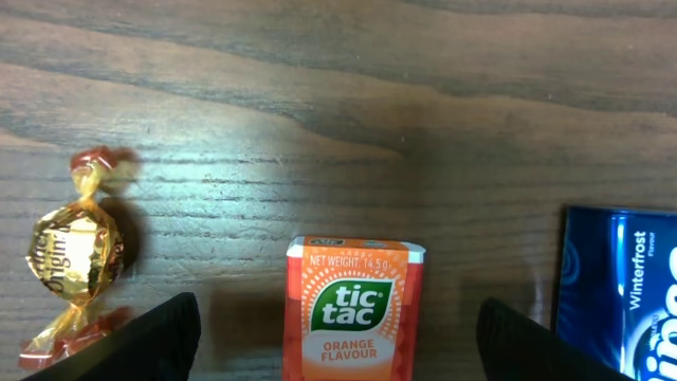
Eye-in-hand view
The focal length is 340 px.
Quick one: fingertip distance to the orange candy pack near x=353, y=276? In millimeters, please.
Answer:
The separation between the fingertips and the orange candy pack near x=353, y=276 measures 20 mm.
